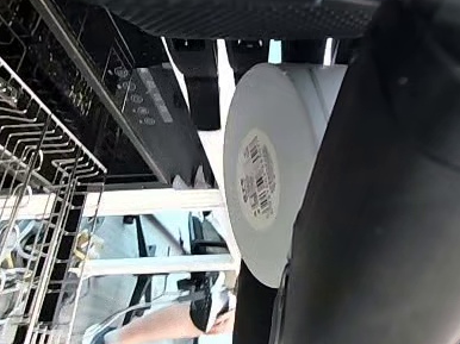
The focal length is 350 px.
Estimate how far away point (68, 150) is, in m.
0.593
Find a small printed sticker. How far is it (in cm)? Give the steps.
Pixel: (255, 163)
Endpoints: (254, 130), (261, 228)
Size in pixels = sqrt((261 - 254)^2 + (228 - 130)^2) = 98 px
Physical size: about 2.9 cm
Distance from the camera = focal length * physical size / size in pixels = 350 * 2.9 / 98 = 10.4 cm
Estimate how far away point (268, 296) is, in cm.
10.4
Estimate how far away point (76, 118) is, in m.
0.540
